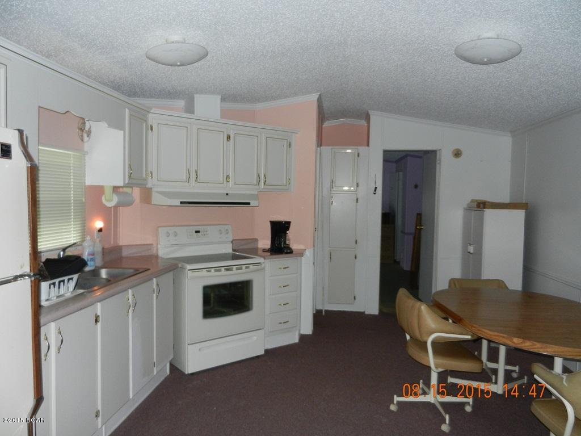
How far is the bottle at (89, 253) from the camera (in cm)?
316.3
